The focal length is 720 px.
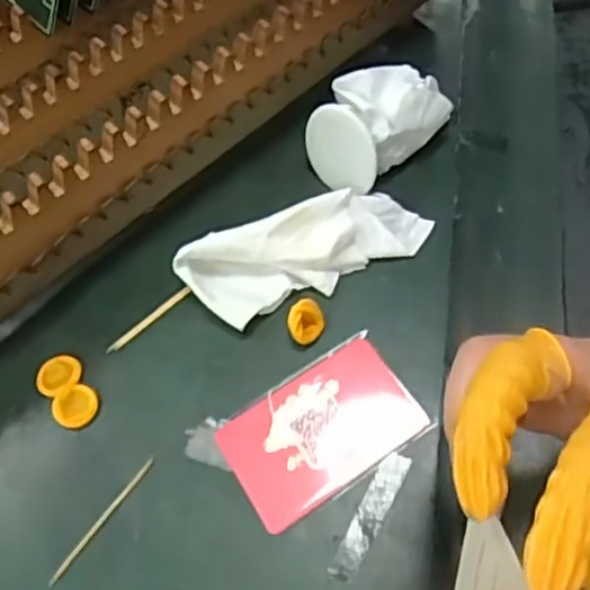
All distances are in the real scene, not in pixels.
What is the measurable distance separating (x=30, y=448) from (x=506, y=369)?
0.770ft

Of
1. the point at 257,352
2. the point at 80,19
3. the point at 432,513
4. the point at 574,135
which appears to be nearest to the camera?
the point at 432,513

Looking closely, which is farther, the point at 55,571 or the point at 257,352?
the point at 257,352

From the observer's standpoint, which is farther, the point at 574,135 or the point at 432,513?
the point at 574,135

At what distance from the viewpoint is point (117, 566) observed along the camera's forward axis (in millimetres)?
323

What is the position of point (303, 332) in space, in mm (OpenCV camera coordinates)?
(5, 18, 363)

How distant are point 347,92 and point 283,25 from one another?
0.05 meters

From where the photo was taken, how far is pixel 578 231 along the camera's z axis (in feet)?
4.07

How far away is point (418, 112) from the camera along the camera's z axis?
15.34 inches

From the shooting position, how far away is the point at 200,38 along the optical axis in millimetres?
409

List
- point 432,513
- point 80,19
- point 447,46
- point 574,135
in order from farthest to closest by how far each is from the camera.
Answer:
point 574,135, point 447,46, point 80,19, point 432,513

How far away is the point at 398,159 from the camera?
40.3 cm

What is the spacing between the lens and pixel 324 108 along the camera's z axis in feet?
1.25

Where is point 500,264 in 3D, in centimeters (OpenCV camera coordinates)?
(11.3, -1.8, 39.2)

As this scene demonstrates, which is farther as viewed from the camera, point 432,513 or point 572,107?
point 572,107

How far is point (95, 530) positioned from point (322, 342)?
13.1 cm

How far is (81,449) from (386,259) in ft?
0.58

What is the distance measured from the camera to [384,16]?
0.42 meters

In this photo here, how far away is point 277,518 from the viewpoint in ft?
1.08

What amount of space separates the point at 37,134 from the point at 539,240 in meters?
0.28

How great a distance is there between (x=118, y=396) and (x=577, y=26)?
1438mm

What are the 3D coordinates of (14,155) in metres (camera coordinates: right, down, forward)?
(-0.146, -0.073, 0.372)

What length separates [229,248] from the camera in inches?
14.45
